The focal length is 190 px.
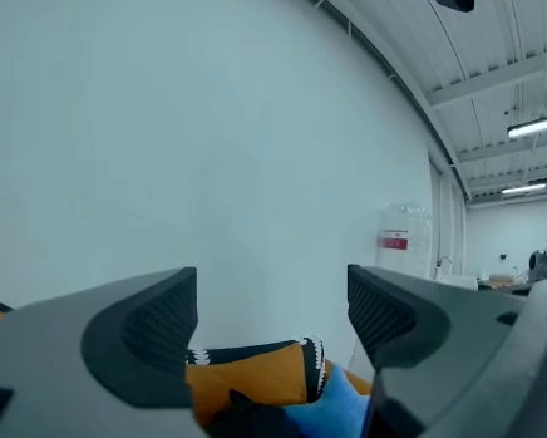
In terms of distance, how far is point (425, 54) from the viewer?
1056 millimetres

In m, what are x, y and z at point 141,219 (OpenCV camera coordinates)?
(-0.355, 0.013, 0.456)

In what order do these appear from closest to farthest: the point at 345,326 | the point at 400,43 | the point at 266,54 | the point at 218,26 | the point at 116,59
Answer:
1. the point at 116,59
2. the point at 218,26
3. the point at 266,54
4. the point at 345,326
5. the point at 400,43

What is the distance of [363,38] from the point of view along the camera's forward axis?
1041 mm

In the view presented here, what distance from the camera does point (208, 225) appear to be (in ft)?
1.827

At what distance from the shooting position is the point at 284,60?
686 millimetres

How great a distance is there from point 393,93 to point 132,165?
2041 mm

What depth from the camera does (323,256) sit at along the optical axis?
2.657 feet

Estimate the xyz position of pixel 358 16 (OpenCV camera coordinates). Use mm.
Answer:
(636, -1423, 817)

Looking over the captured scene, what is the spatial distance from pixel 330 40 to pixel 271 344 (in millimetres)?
1684

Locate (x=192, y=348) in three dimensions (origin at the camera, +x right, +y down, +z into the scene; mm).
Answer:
(-243, 409, 529)

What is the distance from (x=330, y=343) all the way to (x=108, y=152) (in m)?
1.148

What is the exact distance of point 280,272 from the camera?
0.696 metres

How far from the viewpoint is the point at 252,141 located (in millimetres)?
623

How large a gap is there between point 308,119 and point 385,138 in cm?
78.1

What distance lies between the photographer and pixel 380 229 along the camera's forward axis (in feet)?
3.401

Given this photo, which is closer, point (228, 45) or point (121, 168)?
point (121, 168)

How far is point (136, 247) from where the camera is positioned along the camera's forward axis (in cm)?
45.2

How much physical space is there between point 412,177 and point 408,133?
45.0 centimetres

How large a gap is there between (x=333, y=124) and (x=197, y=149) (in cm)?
68.2

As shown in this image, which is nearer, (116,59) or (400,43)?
(116,59)

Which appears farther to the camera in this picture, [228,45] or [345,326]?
[345,326]

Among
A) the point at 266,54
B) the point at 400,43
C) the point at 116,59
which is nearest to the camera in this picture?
the point at 116,59
